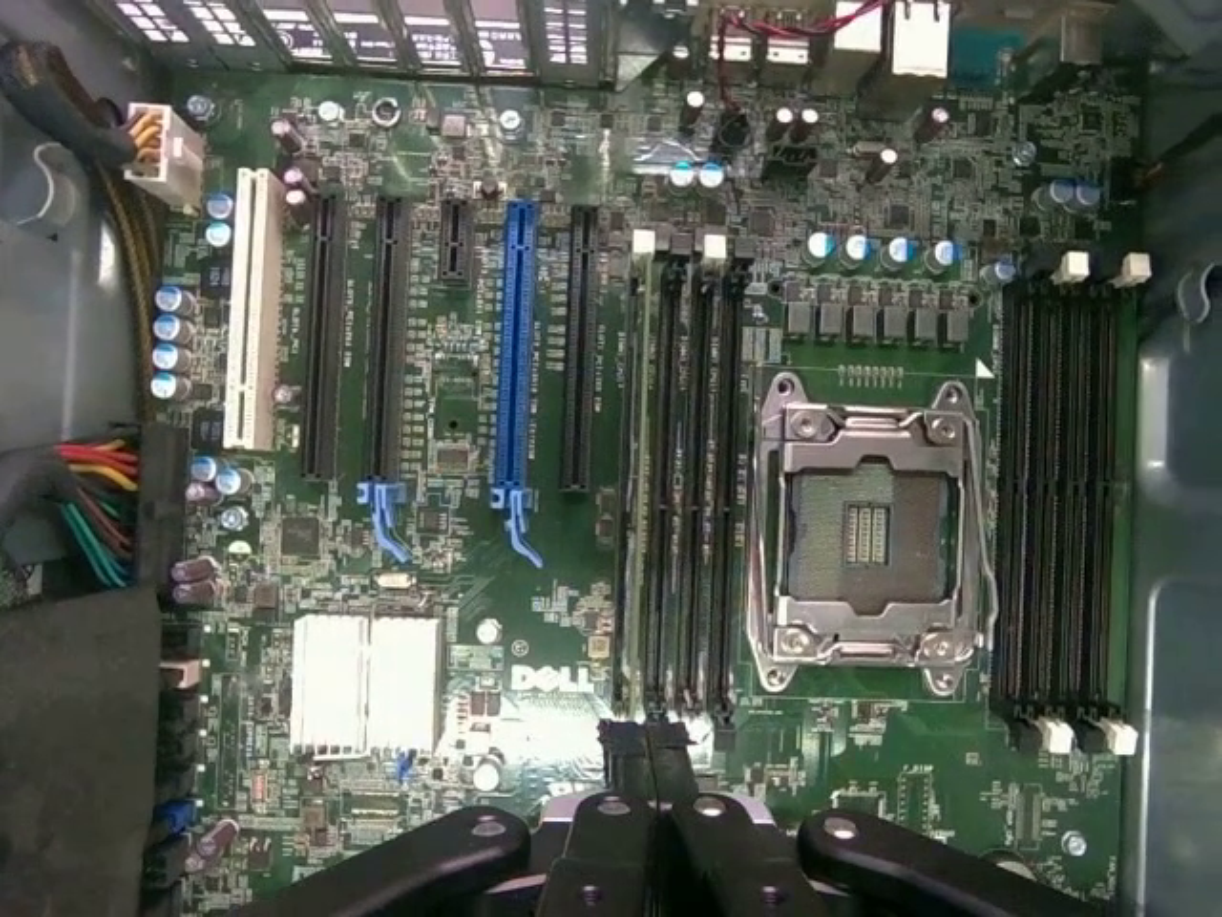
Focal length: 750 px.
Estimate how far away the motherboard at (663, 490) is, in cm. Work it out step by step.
Actual size: about 30.1 cm
Opposite edges: (188, 492), (1125, 489)
Apparent size = sqrt((1125 - 188)^2 + (492 - 489)^2) = 937 px
Distance = focal length * actual size / apparent size = 750 * 30.1 / 937 = 24.1 cm
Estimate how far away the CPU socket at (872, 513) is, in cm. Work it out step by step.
Actual size: about 8.3 cm
Opposite edges: (867, 665), (876, 407)
Apparent size = sqrt((876 - 867)^2 + (665 - 407)^2) = 258 px
Distance = focal length * actual size / apparent size = 750 * 8.3 / 258 = 24.1 cm
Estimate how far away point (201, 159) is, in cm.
23.7
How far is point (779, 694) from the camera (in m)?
0.244
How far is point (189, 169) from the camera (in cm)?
23.1
